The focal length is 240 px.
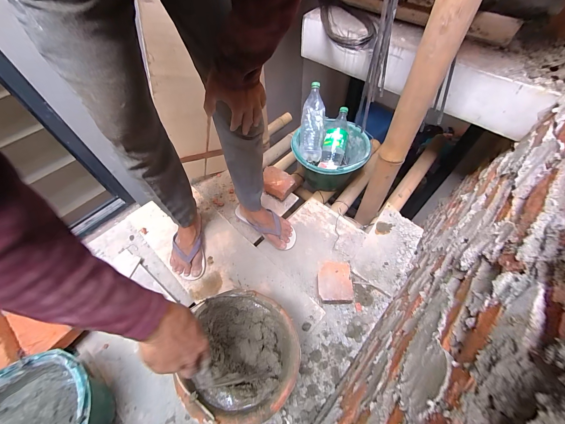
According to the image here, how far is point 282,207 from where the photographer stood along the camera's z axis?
0.91m

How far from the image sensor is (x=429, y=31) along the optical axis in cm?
42.9

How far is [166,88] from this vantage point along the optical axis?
28.31 inches

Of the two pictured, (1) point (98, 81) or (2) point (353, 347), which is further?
(2) point (353, 347)

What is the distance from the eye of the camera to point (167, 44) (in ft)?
2.20

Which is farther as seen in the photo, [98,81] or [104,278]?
[98,81]

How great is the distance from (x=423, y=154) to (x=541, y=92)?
48.9 cm

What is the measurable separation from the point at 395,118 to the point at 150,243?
2.750 feet

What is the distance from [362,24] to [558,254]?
808 mm

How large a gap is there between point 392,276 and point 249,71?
66.9 centimetres

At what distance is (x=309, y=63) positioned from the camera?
4.239 ft

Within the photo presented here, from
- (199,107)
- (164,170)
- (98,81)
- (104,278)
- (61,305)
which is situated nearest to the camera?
(61,305)

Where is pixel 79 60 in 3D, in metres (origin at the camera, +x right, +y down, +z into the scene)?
(-0.307, -0.229, 0.362)

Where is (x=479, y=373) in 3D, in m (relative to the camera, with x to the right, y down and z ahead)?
(0.165, 0.135, 0.200)

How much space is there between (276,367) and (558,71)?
36.08 inches

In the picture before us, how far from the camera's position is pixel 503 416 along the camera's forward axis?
0.17 meters

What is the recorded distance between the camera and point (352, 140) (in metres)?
0.92

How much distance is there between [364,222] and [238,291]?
1.872 feet

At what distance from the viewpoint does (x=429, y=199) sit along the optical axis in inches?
53.23

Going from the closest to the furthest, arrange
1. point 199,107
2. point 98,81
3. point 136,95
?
point 98,81
point 136,95
point 199,107

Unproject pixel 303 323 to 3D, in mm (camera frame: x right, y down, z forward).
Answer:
(60, 309, 665)

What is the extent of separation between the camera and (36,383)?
1.681 ft
